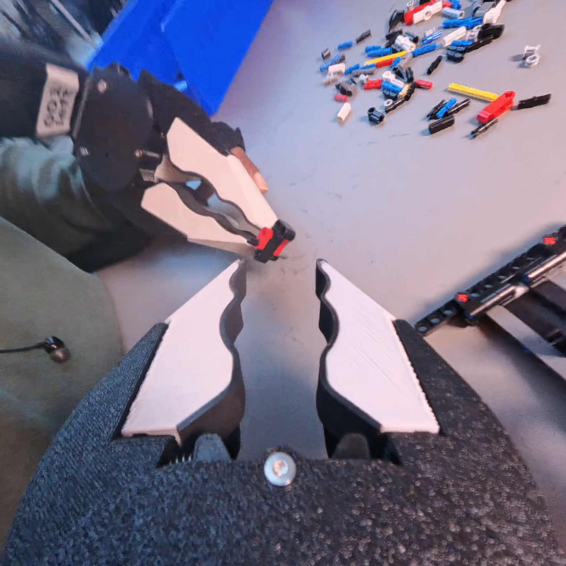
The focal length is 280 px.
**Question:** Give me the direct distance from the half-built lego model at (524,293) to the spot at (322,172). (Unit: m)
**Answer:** They're about 0.177m apart.

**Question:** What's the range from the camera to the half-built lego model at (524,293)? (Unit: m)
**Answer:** About 0.138m from the camera.

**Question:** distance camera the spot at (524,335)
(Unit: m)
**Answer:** Close to 0.128m.

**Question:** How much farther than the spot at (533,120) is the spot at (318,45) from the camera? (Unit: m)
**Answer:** My estimate is 0.163m.

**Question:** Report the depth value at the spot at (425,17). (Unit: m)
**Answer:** Roughly 0.273m.

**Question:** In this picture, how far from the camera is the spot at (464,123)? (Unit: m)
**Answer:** Looks like 0.206m.

